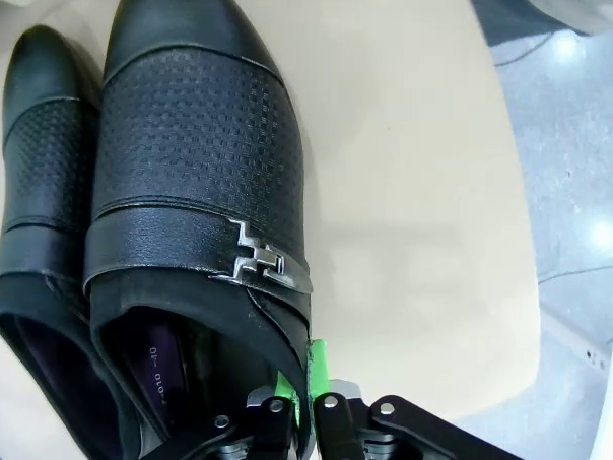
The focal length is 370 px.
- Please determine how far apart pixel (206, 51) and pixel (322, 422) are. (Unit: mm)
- 128mm
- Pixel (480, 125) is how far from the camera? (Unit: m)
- 0.203m
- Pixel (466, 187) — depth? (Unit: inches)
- 8.3in
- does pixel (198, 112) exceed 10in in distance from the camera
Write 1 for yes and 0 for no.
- 0
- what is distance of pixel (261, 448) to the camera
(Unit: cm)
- 8.0cm
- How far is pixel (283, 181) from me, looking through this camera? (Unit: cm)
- 13.0cm
